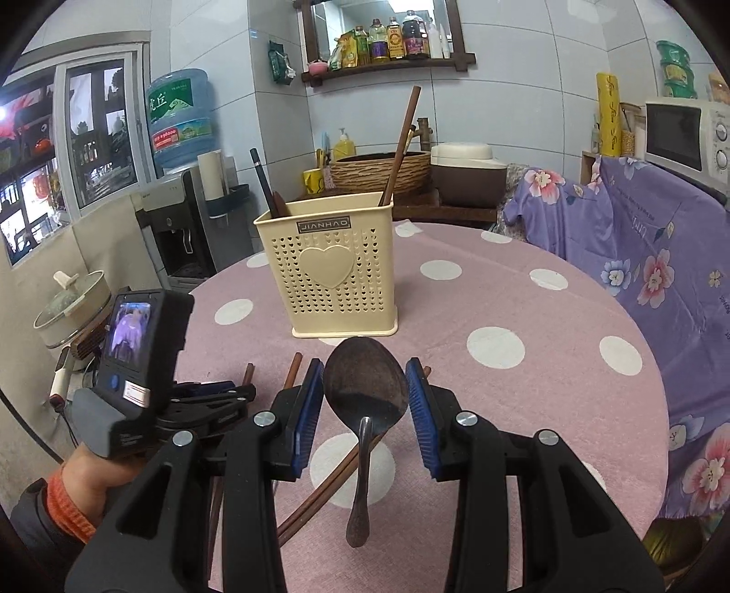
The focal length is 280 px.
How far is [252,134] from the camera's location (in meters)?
0.87

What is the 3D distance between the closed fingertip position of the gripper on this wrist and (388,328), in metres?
0.20

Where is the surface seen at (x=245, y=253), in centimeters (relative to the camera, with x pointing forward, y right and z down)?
(111.3, -50.9, -17.6)

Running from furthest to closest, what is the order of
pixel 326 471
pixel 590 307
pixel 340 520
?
pixel 590 307 → pixel 326 471 → pixel 340 520

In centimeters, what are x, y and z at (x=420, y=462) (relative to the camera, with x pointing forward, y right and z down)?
(19.2, 4.4, 13.4)

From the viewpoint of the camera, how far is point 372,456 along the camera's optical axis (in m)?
0.20

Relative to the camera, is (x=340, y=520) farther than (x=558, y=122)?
No

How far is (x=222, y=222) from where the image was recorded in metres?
0.89

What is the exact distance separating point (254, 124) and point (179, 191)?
37.0 cm

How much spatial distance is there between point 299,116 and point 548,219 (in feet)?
3.59

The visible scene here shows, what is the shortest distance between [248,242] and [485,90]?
4.001ft

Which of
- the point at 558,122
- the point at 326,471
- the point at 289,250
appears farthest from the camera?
the point at 558,122

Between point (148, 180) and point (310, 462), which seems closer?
point (310, 462)

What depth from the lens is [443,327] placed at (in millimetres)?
331

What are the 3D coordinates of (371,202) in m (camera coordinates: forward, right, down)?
(0.307, 0.007, -0.104)

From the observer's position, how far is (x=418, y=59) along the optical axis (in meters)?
0.81

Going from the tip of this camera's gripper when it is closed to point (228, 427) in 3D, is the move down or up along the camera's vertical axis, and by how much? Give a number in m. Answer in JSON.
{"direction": "down", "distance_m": 0.057}

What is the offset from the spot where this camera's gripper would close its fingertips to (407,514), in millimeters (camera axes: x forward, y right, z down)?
(26, 30, 122)

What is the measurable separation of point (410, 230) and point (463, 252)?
151 mm

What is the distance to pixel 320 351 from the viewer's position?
0.32m

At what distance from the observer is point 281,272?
0.969 feet

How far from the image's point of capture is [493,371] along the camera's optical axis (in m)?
0.26

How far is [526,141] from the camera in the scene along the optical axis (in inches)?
36.80

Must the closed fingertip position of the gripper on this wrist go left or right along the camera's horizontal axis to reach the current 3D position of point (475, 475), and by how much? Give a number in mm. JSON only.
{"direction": "right", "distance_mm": 26}

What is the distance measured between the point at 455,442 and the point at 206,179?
99.5 centimetres

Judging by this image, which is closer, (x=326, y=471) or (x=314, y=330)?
(x=326, y=471)

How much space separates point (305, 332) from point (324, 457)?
6.67 inches
